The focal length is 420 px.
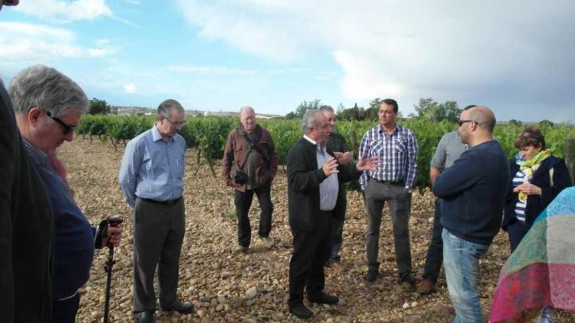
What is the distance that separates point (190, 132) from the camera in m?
19.4

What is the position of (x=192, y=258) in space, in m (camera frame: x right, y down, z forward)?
(-1.32, 1.36, 5.76)

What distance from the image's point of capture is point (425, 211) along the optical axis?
27.2 ft

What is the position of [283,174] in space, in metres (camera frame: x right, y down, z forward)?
(-0.12, 0.42, 13.20)

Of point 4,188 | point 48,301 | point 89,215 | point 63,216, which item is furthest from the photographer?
point 89,215

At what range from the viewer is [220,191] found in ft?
35.7

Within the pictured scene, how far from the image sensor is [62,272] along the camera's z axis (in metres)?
1.94

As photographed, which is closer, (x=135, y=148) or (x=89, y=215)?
(x=135, y=148)

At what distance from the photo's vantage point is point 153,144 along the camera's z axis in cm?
371

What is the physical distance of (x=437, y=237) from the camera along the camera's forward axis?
14.8 ft

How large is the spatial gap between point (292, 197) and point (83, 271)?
212 centimetres

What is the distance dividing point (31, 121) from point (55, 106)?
0.11 m

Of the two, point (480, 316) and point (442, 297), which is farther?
point (442, 297)

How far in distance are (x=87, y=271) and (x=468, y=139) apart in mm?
2718

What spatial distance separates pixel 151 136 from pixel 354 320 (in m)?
2.58

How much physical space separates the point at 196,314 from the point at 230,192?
22.2ft

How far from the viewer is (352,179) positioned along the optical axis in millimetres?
4322

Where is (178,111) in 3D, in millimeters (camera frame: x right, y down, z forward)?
(-963, -441, 3677)

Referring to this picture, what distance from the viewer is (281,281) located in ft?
16.0

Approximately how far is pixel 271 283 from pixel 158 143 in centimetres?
216

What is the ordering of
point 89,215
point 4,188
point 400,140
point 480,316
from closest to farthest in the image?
point 4,188
point 480,316
point 400,140
point 89,215

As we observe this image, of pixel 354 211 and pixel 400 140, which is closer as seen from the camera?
pixel 400 140

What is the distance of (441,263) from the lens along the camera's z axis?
4.87 meters
